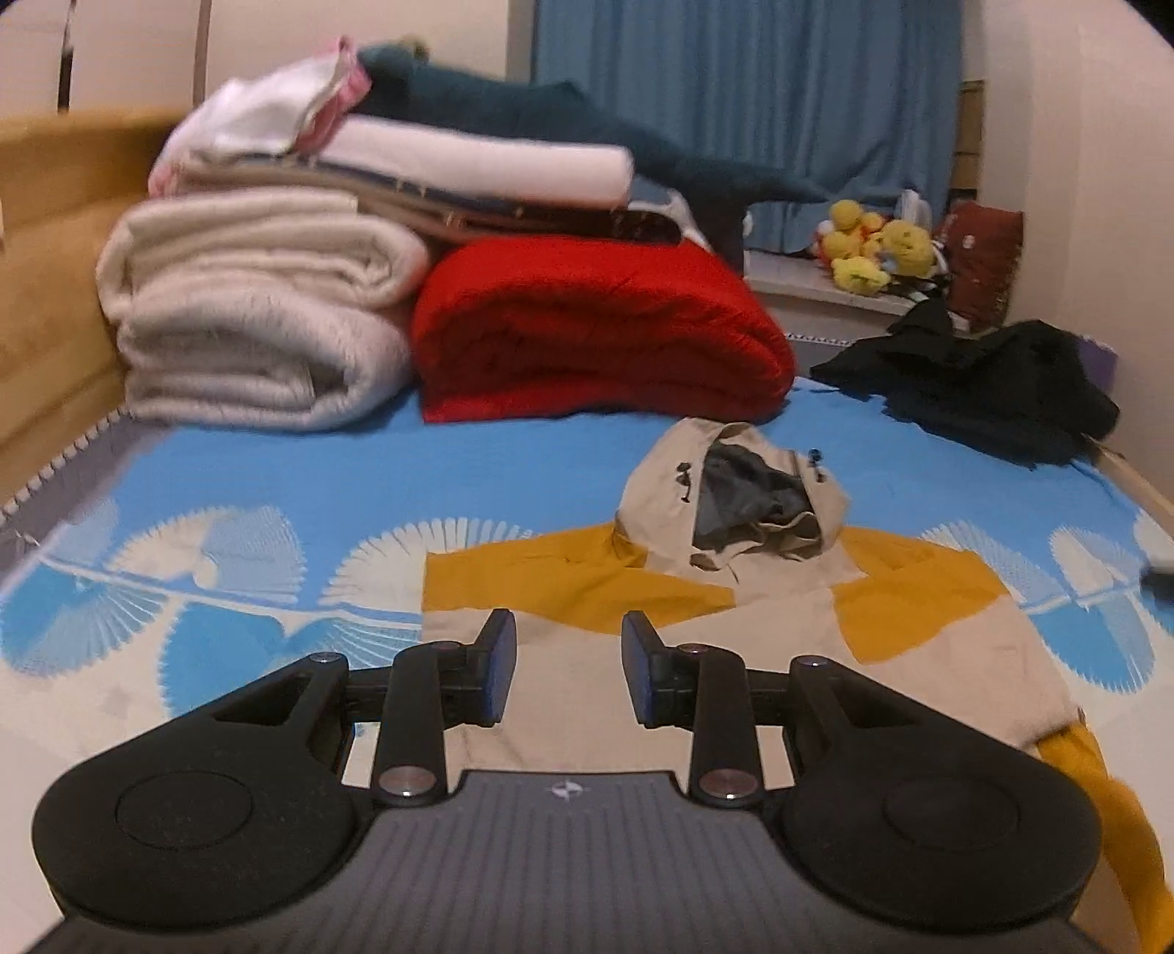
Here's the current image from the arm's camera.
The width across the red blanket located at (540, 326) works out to 25 cm.
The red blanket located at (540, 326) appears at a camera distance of 71 cm.
